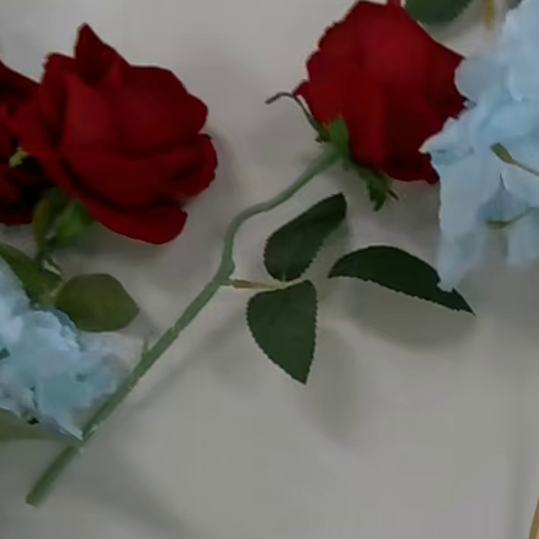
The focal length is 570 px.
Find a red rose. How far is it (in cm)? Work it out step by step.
Position in the image: (380, 91)
Edge pixels: (348, 140), (441, 45)
Size in the image = √((441 - 348)² + (140 - 45)²) = 133 px
Physical size ≈ 5.6 cm
Depth = focal length · physical size / size in the image = 570 · 5.6 / 133 = 24.0 cm
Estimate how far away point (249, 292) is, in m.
0.296
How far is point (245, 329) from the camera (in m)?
0.295
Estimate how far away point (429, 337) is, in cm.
27.7
